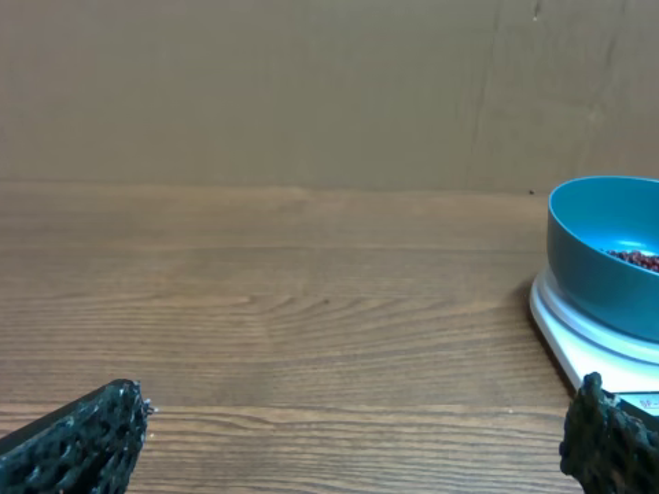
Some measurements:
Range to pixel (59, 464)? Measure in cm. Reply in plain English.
The depth of pixel (59, 464) is 7.3 centimeters.
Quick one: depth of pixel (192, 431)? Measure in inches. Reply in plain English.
Pixel (192, 431) is at a depth of 11.4 inches.
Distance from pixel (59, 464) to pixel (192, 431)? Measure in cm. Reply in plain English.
Pixel (192, 431) and pixel (59, 464) are 23.7 centimeters apart.
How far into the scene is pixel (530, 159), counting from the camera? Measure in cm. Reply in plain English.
The depth of pixel (530, 159) is 58.8 centimeters.
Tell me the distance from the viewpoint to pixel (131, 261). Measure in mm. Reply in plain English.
The estimated depth of pixel (131, 261) from the camera is 465 millimeters.
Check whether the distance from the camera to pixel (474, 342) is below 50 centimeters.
Yes
